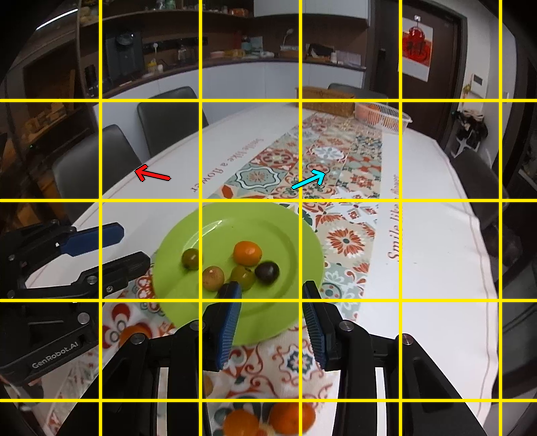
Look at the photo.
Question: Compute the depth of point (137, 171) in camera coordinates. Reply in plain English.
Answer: 45.6 cm.

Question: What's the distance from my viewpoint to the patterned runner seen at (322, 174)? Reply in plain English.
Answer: The patterned runner seen at (322, 174) sits about 41.7 cm away.

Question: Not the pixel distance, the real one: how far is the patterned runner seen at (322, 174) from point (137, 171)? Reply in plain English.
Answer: 47.5 cm or so.

